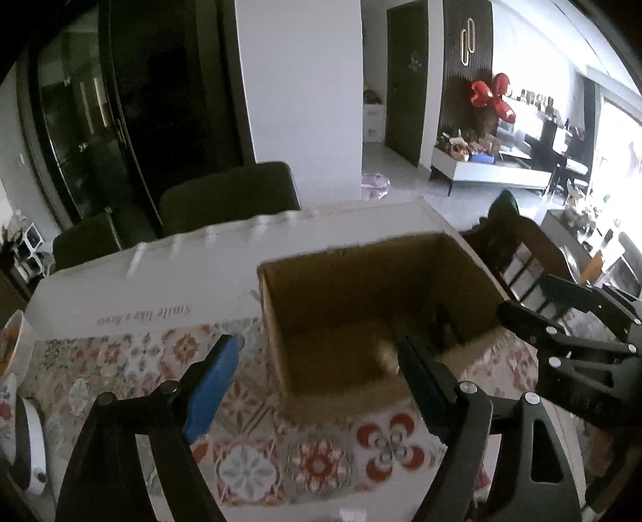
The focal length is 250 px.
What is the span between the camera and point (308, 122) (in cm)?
110.3

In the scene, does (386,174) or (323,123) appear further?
(386,174)

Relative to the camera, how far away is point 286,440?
0.844ft

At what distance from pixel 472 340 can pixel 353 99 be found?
126.7 centimetres

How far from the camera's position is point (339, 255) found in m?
0.267

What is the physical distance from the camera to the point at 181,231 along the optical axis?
1.886 feet

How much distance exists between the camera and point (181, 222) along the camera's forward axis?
0.568m

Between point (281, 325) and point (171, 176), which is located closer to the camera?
point (281, 325)

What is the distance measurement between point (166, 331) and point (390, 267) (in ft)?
1.265

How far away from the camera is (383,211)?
58.3 centimetres

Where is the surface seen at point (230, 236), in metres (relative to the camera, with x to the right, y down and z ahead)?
(-0.204, -0.086, 0.546)

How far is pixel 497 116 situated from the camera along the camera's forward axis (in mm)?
1582

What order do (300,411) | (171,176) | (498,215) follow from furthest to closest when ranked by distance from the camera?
(171,176) → (498,215) → (300,411)

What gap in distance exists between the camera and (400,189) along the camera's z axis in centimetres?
218.6

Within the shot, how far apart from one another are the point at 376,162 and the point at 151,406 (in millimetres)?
3028

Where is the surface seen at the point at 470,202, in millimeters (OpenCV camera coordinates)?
(1491, -690, 2013)

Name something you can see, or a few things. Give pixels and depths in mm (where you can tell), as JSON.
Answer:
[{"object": "bowl", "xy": [12, 345]}, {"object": "tan biscuit packet", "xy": [387, 353], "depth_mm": 326}, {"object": "dark packet", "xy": [443, 327], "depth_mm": 323}, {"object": "open cardboard box", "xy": [305, 297], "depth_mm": 299}]

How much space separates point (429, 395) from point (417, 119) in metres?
2.981
